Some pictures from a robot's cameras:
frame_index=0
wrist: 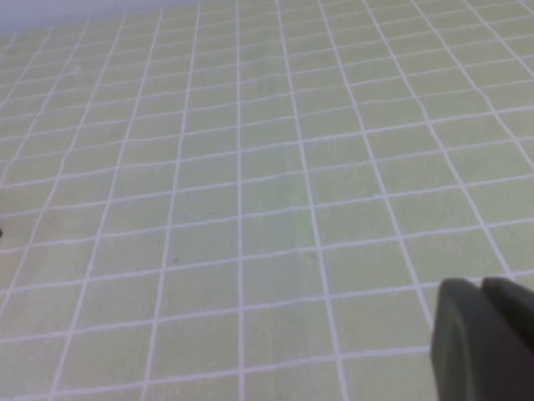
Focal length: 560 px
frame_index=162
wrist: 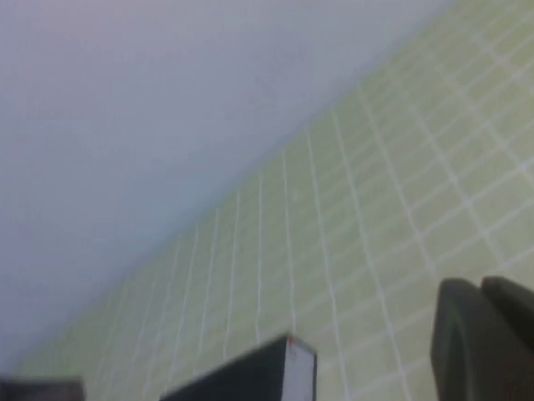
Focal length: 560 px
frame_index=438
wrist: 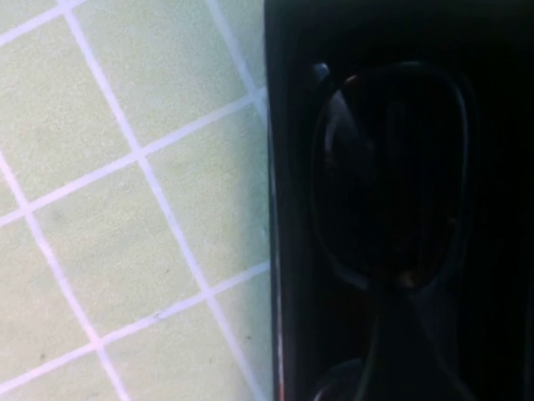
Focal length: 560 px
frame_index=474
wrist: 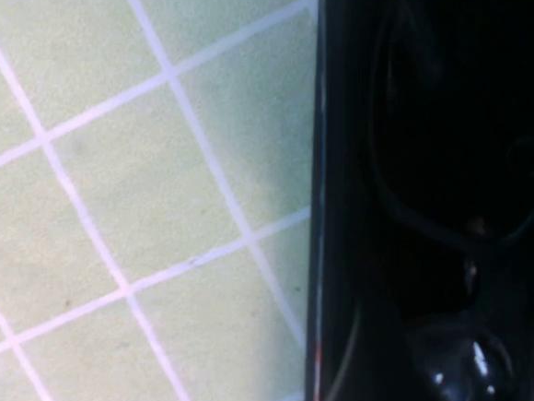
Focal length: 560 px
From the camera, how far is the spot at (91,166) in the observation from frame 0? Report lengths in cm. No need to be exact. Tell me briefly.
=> Approximately 47 cm.
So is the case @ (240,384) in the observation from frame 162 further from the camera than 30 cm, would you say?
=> Yes
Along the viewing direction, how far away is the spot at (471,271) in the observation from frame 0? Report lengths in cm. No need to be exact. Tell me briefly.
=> That's 33 cm.
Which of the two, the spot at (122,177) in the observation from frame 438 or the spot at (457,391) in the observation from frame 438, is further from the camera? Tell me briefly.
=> I think the spot at (122,177) in the observation from frame 438.
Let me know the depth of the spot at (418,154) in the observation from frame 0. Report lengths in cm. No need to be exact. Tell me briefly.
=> Roughly 42 cm.
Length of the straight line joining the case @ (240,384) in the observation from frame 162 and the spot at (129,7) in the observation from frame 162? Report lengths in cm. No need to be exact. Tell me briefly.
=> It's about 49 cm.
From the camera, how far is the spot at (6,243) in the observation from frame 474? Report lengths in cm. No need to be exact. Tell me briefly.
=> That's 16 cm.
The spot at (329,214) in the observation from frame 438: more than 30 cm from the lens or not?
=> No
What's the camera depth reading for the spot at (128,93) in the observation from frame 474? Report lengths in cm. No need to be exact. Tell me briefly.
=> Around 15 cm.
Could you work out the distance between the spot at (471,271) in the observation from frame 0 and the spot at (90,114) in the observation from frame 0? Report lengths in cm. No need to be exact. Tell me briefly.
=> I'd say 39 cm.
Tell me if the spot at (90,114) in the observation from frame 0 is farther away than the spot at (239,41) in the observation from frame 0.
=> No
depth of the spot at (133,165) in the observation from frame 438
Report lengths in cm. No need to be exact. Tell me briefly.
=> Estimated at 17 cm.
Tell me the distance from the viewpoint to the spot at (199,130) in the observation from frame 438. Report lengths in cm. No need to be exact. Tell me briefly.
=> Approximately 17 cm.
